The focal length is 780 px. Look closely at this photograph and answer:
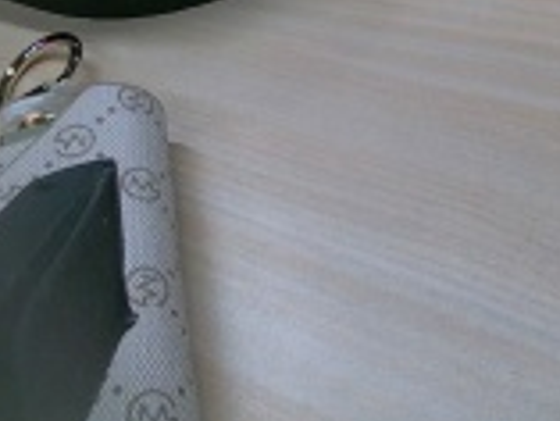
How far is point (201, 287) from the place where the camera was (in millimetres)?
172

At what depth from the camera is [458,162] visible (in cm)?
17.1

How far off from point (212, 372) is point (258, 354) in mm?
10

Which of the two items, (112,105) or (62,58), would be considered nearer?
(112,105)

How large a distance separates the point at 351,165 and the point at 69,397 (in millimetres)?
107

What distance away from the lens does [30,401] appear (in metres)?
0.071

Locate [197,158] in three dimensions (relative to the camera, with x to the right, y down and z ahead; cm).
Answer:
(-2.0, -1.3, 18.9)

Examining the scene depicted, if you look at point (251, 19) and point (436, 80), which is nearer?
point (436, 80)

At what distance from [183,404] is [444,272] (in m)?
0.058

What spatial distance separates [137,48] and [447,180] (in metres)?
0.096

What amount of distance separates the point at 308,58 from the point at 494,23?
0.047 m

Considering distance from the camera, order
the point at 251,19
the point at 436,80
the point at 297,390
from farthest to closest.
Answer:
1. the point at 251,19
2. the point at 436,80
3. the point at 297,390

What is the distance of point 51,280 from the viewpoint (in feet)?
0.249

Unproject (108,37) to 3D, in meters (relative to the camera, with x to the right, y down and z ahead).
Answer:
(-0.048, -0.049, 0.219)

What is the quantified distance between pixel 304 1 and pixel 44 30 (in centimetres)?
7.8

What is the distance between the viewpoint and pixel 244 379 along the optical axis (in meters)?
0.158

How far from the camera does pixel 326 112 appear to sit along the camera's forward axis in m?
0.187

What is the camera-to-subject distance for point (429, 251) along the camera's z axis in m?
0.162

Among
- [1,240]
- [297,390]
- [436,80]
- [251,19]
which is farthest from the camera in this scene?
[251,19]

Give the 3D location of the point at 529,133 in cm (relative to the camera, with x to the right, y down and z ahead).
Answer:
(5.6, -1.7, 17.0)

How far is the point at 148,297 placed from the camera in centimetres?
14.7

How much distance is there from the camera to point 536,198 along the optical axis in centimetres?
16.2

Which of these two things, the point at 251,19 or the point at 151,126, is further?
the point at 251,19
